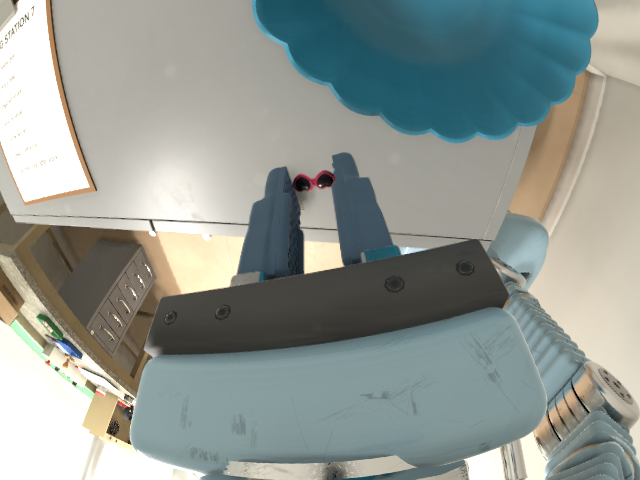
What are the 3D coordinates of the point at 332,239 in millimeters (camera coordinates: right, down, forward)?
(13, -1, 288)

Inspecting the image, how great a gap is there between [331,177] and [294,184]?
0.02 m

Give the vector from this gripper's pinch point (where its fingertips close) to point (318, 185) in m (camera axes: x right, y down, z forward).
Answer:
(0.002, 0.003, -0.005)

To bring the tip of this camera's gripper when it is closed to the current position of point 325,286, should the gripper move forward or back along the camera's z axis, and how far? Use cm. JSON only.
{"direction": "back", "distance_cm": 8.4}

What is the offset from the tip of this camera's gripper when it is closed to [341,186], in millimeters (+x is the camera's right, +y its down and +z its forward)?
(12, 9, -35)

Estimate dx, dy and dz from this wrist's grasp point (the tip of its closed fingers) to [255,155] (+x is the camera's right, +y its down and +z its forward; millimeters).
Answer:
(-54, -43, 83)

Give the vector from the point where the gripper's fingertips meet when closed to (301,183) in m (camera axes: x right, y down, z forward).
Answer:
(-0.007, 0.002, -0.004)

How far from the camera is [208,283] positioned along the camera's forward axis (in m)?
1.56

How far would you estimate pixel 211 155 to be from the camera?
0.769 ft

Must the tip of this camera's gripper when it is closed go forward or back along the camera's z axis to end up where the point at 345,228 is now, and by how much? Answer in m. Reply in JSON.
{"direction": "back", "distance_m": 0.055}

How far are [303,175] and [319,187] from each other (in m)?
0.01

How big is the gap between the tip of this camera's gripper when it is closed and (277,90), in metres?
0.10

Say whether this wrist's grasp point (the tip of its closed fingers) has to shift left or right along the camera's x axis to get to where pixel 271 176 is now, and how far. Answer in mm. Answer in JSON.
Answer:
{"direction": "left", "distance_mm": 22}

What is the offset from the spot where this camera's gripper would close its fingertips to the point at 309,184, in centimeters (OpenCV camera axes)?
(-0.3, 0.2, -0.5)

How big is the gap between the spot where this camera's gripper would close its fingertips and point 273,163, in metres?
0.10

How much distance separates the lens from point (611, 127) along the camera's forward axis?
61.2cm

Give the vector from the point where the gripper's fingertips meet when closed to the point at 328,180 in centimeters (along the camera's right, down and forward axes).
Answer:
(0.7, 0.1, -0.7)

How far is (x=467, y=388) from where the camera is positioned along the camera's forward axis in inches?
1.57

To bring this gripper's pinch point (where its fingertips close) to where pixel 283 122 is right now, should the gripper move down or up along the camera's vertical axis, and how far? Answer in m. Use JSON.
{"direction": "up", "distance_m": 0.065}
